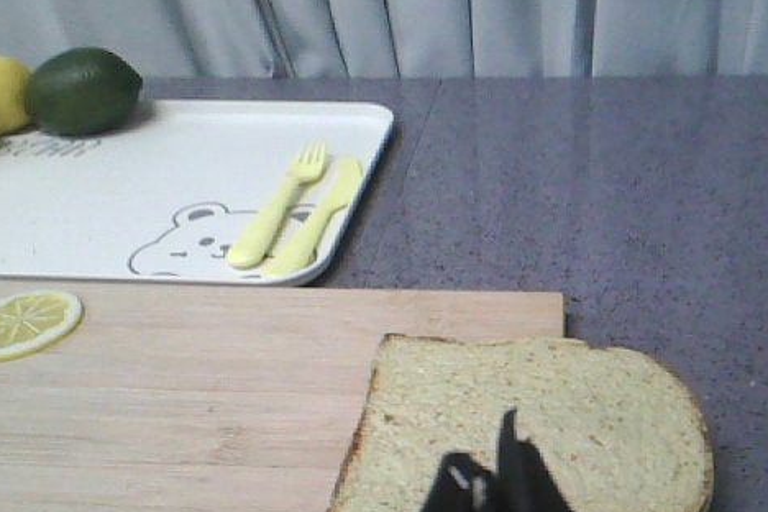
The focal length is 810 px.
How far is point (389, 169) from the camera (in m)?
0.594
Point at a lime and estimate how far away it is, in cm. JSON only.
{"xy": [82, 91], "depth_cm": 62.5}
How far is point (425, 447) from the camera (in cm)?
32.2
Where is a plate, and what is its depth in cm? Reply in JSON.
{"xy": [141, 202], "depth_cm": 56.0}
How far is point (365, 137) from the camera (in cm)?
63.7
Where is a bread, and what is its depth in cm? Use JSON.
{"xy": [616, 424], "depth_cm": 32.7}
